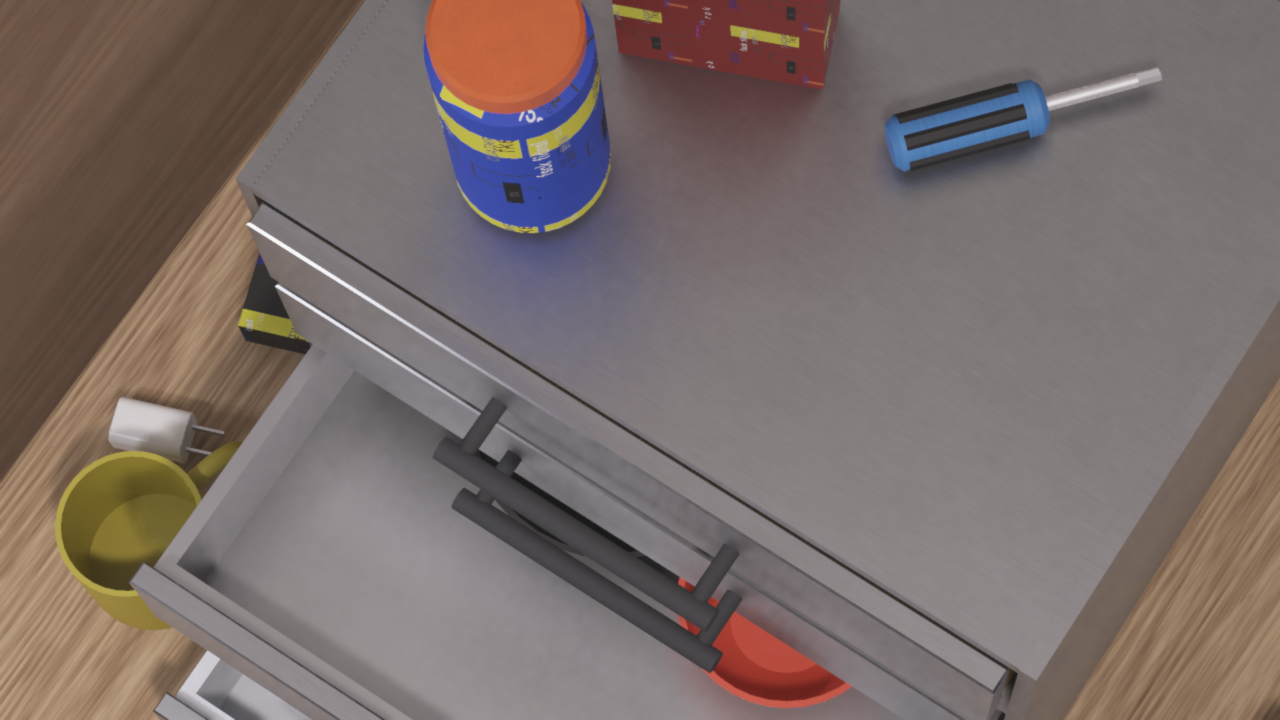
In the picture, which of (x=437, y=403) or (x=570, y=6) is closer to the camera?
(x=570, y=6)

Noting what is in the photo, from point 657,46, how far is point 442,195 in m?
0.109

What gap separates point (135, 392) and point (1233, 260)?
2.249ft

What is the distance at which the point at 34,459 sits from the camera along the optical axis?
6.063 ft

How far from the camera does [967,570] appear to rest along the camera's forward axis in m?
1.376

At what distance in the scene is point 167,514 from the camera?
1832mm

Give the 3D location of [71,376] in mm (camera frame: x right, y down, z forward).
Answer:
(-442, 13, 2675)

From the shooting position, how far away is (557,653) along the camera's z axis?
1624 millimetres

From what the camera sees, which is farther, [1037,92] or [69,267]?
[69,267]

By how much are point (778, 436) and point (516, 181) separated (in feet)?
0.494

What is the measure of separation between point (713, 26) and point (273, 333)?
19.92 inches

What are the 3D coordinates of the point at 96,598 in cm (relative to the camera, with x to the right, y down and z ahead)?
(-28.1, 12.3, 177.8)

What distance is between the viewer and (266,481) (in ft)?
5.384

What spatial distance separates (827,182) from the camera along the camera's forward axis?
1.427m

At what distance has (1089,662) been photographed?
1.690m

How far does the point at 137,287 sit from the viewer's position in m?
2.694

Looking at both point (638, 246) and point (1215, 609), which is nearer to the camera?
point (638, 246)
